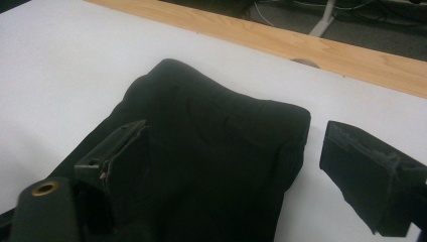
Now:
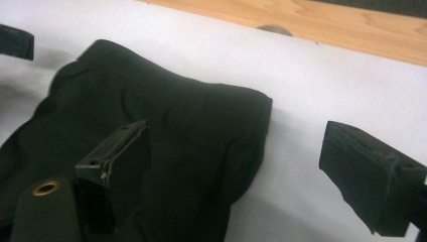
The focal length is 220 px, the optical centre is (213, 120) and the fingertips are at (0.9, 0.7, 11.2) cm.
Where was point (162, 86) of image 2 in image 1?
[222, 98]
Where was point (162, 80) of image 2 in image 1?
[221, 94]
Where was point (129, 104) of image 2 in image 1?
[194, 111]
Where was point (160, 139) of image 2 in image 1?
[221, 140]
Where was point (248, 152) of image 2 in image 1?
[295, 154]
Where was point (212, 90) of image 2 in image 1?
[264, 104]
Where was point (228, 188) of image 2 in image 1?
[281, 178]
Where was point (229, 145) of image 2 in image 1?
[279, 147]
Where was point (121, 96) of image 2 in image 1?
[187, 104]
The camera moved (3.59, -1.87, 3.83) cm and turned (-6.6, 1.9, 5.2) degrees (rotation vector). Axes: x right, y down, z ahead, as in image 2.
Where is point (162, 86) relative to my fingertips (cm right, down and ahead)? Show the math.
In image 1: (222, 98)
Lens distortion: small
Corrected for the turn = (222, 98) rotated by (6.6, -1.9, -5.2) degrees = (212, 72)
Shift in x = 212 - 162 = 50 px
Pixels from centre = 212 - 213 = -1 px
Depth = (focal length * move right - pixels from centre * move ahead) / shift = (220 * 3.59 - (-1) * 3.83) / 50 = (789.8 - (-3.83)) / 50 = 793.63 / 50 = 15.9 cm
Right of the camera = (x - centre x) * depth / focal length = (162 - 213) * 15.9 / 220 = -3.7 cm
Down from the camera = (y - centre y) * depth / focal length = (86 - 120) * 15.9 / 220 = -2.5 cm
Offset = (right, down, depth) - fingertips = (-3.7, -2.5, 15.9) - (0.9, 0.7, 11.2) = (-4.6, -3.2, 4.7) cm
Between the fingers? no
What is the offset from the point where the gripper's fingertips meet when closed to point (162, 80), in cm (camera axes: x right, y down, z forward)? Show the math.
In image 1: (221, 94)
Lens distortion: small
Corrected for the turn = (221, 94) rotated by (6.6, -1.9, -5.2) degrees = (210, 68)
Shift in x = 210 - 162 = 48 px
Pixels from centre = 210 - 213 = -3 px
Depth = (focal length * move right - pixels from centre * move ahead) / shift = (220 * 3.59 - (-3) * 3.83) / 48 = (789.8 - (-11.49)) / 48 = 801.29 / 48 = 16.7 cm
Right of the camera = (x - centre x) * depth / focal length = (162 - 213) * 16.7 / 220 = -3.9 cm
Down from the camera = (y - centre y) * depth / focal length = (80 - 120) * 16.7 / 220 = -3.0 cm
Offset = (right, down, depth) - fingertips = (-3.9, -3.0, 16.7) - (0.9, 0.7, 11.2) = (-4.8, -3.7, 5.5) cm
Between the fingers? no
